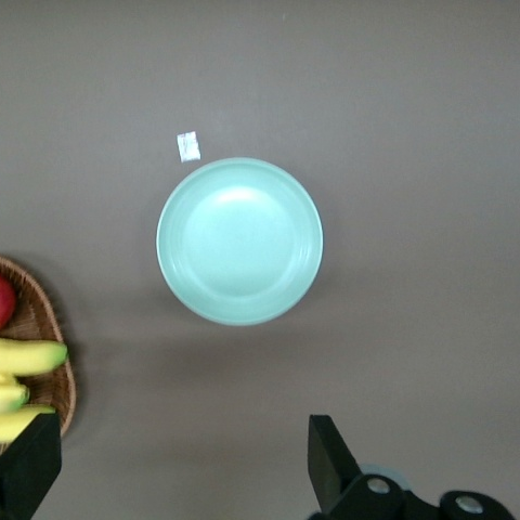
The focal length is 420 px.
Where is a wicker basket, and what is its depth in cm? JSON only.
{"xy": [31, 322], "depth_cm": 53.4}
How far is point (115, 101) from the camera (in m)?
0.505
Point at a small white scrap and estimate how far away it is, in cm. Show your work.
Location: (189, 146)
Edges: (185, 134), (191, 159)
Apparent size = √((191 − 185)² + (159 − 134)²) = 26 px
True size ≈ 3.1 cm
Distance from the camera = focal length × true size / apparent size = 420 × 3.1 / 26 = 50.1 cm
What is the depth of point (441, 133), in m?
0.498
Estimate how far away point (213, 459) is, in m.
0.567
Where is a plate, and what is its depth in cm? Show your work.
Location: (242, 238)
Edges: (156, 241), (323, 241)
Apparent size = 323 − 156 = 167 px
True size ≈ 19.8 cm
Distance from the camera = focal length × true size / apparent size = 420 × 19.8 / 167 = 49.8 cm
